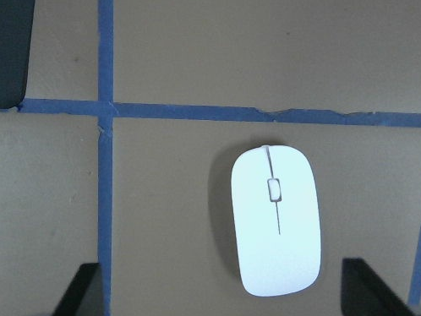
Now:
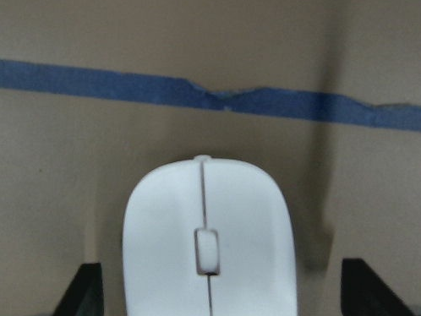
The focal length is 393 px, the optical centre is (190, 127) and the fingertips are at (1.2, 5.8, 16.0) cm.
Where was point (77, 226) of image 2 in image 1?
[198, 189]
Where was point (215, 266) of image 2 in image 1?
[278, 196]
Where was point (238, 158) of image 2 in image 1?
[281, 145]
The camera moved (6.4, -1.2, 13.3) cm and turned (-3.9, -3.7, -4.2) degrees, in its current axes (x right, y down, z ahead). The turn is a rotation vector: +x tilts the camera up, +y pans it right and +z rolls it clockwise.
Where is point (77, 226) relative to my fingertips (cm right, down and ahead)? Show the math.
In image 1: (198, 189)
Lens distortion: small
Without the rotation = (198, 189) rotated by (3.9, 3.7, 4.2) degrees = (220, 163)
Shift in x = 220 - 77 = 143 px
Pixels from centre = 220 - 190 = 30 px
Depth = (focal length * move right - pixels from centre * move ahead) / shift = (393 * 6.4 - 30 * 13.3) / 143 = (2515.2 - 399) / 143 = 2116.2 / 143 = 14.8 cm
Right of the camera = (x - centre x) * depth / focal length = (77 - 190) * 14.8 / 393 = -4.3 cm
Down from the camera = (y - centre y) * depth / focal length = (226 - 127) * 14.8 / 393 = 3.7 cm
From the fingertips = (right, down, depth) - fingertips = (-4.3, 3.7, 14.8) - (1.2, 5.8, 16.0) = (-5.5, -2.1, -1.2) cm
Would closing now pinch that exact spot? no
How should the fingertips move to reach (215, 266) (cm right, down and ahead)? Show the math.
In image 1: (278, 196)
Lens distortion: small
Without the rotation = (278, 196) rotated by (3.9, 3.7, 4.2) degrees = (300, 177)
Shift in y = 177 - 266 = -89 px
Pixels from centre = 177 - 127 = 50 px
Depth = (focal length * move down - pixels from centre * move ahead) / shift = (393 * (-1.2) - 50 * 13.3) / (-89) = (-471.6 - 665) / (-89) = -1136.6 / (-89) = 12.8 cm
Right of the camera = (x - centre x) * depth / focal length = (215 - 190) * 12.8 / 393 = 0.8 cm
Down from the camera = (y - centre y) * depth / focal length = (266 - 127) * 12.8 / 393 = 4.5 cm
From the fingertips = (right, down, depth) - fingertips = (0.8, 4.5, 12.8) - (1.2, 5.8, 16.0) = (-0.4, -1.3, -3.2) cm
Would closing now pinch that exact spot? maybe
